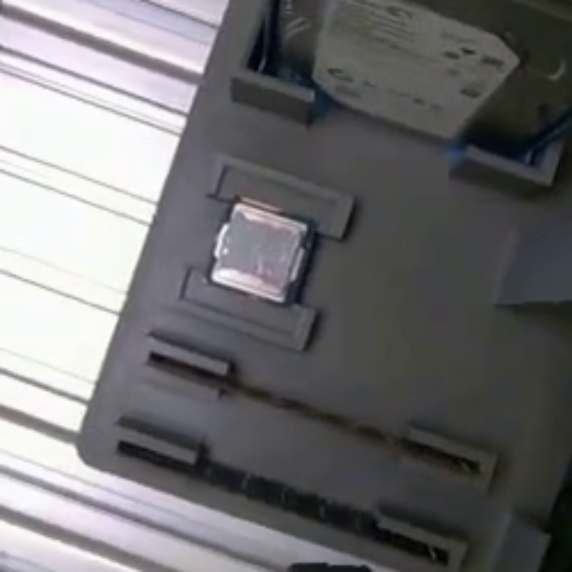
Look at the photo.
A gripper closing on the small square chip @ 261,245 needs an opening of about 0.04 m.
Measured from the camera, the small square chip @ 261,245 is 0.36 m away.
